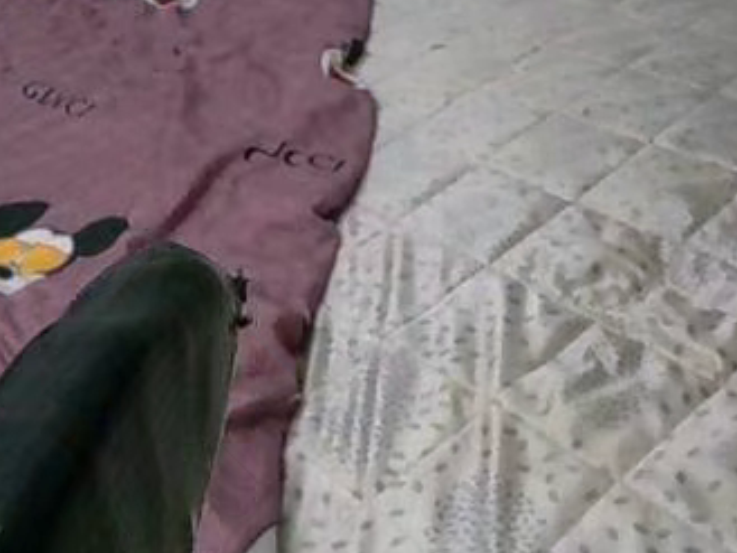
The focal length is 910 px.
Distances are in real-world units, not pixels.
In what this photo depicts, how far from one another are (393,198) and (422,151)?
6.8 cm

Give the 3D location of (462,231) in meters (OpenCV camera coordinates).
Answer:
(0.073, -0.034, 0.683)

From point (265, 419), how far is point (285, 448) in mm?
22

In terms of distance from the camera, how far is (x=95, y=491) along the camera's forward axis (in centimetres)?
6.8

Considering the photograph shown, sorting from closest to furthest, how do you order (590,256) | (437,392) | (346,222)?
(437,392) → (590,256) → (346,222)

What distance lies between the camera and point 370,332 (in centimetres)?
62.0

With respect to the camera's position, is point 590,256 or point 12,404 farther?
point 590,256

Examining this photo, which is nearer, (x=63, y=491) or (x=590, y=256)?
(x=63, y=491)

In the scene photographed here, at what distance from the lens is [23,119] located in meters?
0.931

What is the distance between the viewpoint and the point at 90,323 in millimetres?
79

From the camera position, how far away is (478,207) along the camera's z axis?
70.1cm

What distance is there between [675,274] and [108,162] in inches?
20.01

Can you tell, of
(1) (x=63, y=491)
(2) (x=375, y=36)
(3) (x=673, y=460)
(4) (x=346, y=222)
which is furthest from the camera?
(2) (x=375, y=36)

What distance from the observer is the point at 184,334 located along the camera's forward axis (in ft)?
0.280

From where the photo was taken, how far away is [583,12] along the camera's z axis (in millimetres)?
917

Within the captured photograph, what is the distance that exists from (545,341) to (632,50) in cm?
39.0

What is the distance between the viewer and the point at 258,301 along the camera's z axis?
618mm

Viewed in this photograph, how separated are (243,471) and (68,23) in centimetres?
74.0

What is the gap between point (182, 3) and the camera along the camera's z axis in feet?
3.497

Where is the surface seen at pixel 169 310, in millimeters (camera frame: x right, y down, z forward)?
(-17, 3, 84)

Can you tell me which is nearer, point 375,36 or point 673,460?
point 673,460

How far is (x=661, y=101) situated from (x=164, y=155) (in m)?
0.434

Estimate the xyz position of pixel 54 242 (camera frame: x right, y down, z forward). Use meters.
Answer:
(-0.248, -0.027, 0.763)
